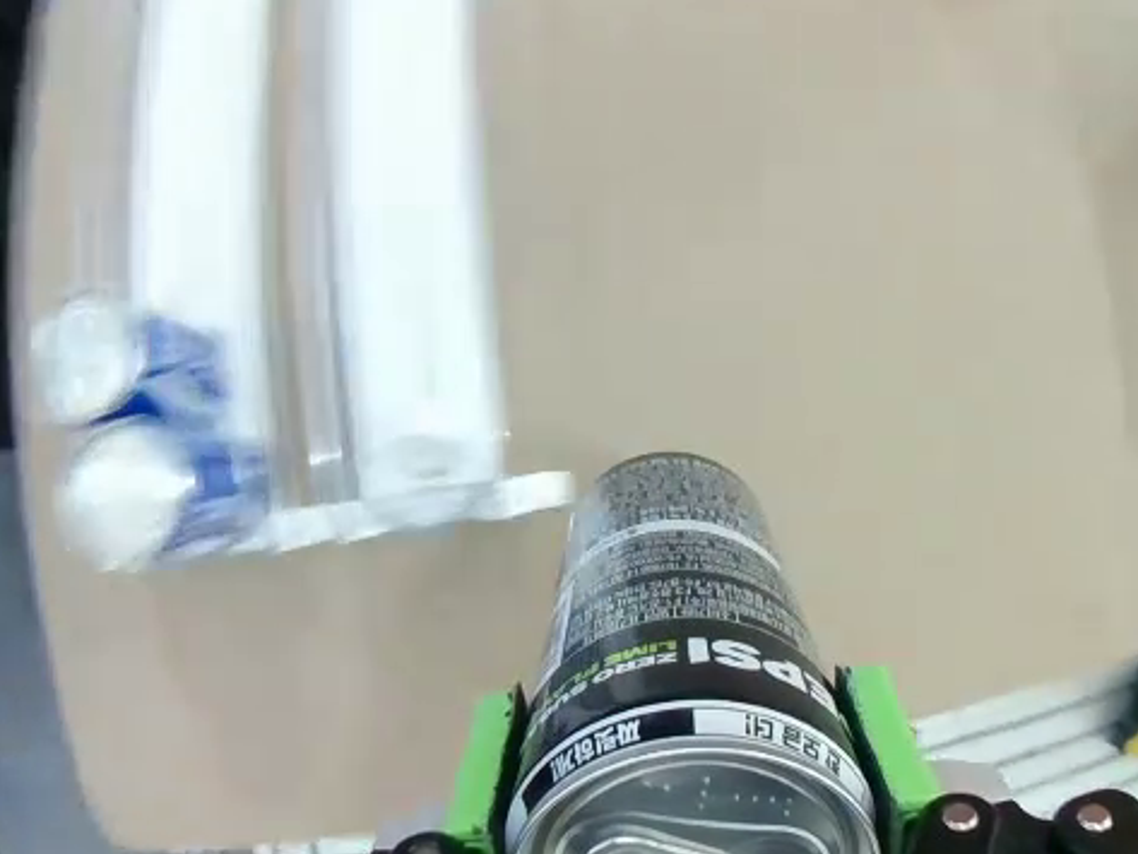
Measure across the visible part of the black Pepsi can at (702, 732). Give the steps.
Real span ≈ 4.6 cm
Edge pixels: (525, 732), (850, 732)
Apparent span = 850 - 525 = 325 px
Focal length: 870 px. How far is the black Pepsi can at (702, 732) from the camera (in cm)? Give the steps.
Depth = focal length × real span / apparent span = 870 × 4.6 / 325 = 12.3 cm
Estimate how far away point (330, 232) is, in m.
0.41
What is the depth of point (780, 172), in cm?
46.0
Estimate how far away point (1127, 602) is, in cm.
50.0
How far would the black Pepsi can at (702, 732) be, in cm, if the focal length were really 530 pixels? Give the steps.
Depth = focal length × real span / apparent span = 530 × 4.6 / 325 = 7.5 cm
